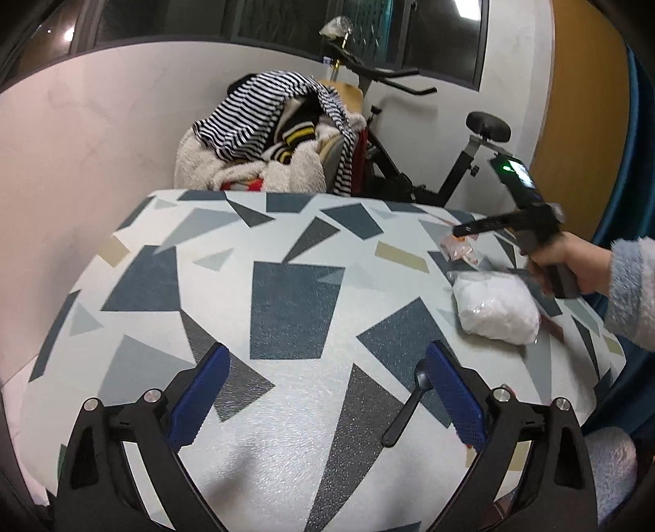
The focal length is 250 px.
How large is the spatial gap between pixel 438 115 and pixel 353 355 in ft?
4.31

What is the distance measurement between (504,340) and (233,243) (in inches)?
14.90

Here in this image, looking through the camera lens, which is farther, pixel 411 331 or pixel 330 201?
pixel 330 201

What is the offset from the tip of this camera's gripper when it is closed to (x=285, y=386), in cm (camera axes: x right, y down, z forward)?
(-3.3, 5.8, 5.9)

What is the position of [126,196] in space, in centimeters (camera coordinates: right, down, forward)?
(-73.5, -28.1, 68.3)

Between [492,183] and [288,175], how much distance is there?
3.338 feet

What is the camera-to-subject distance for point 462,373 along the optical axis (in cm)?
8.4

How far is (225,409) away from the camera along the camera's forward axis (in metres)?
0.16

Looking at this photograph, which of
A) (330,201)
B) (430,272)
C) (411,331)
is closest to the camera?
(411,331)

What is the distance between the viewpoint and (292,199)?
495 millimetres

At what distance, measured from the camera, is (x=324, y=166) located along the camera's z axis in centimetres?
63.2

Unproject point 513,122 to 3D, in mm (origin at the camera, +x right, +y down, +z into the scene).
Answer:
(905, -724, 796)

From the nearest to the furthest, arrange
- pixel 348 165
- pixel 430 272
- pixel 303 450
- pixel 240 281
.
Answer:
pixel 303 450 → pixel 240 281 → pixel 430 272 → pixel 348 165

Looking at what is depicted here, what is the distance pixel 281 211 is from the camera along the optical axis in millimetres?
446

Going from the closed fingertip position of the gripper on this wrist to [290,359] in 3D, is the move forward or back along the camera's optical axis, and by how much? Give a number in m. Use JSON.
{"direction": "forward", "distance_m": 0.081}

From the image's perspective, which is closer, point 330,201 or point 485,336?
point 485,336

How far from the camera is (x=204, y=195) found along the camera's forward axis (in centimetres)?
46.6

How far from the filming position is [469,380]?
0.258 feet

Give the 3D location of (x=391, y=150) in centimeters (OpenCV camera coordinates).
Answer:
(36.9, -68.1, 126.0)

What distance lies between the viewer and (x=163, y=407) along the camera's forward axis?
62 millimetres

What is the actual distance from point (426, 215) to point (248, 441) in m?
0.54

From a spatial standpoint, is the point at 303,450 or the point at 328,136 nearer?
the point at 303,450

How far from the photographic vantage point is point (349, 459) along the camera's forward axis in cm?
14.6

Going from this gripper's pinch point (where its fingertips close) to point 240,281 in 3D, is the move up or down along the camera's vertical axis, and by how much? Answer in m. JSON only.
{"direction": "up", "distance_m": 0.024}

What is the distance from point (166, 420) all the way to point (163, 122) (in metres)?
1.01

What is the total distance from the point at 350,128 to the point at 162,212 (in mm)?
631

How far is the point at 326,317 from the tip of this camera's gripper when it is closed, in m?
0.13
